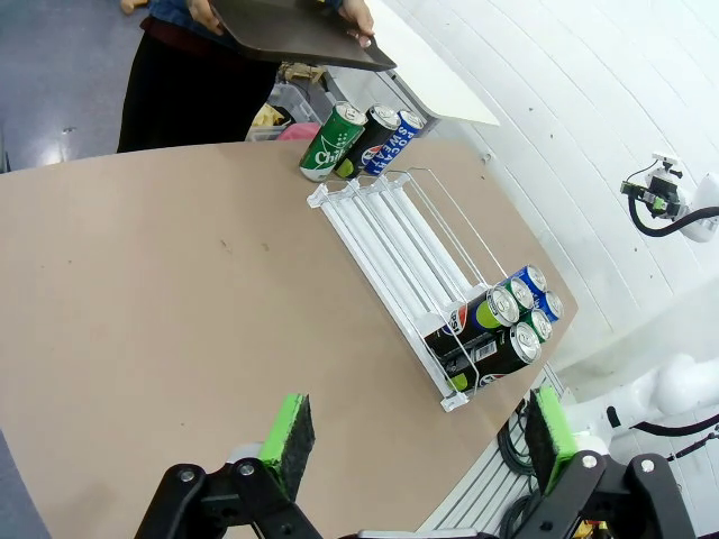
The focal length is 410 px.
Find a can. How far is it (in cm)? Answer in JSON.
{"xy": [343, 128], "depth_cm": 55.2}
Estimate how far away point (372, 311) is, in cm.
56.4
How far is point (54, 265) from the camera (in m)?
0.337
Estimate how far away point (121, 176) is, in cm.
43.4
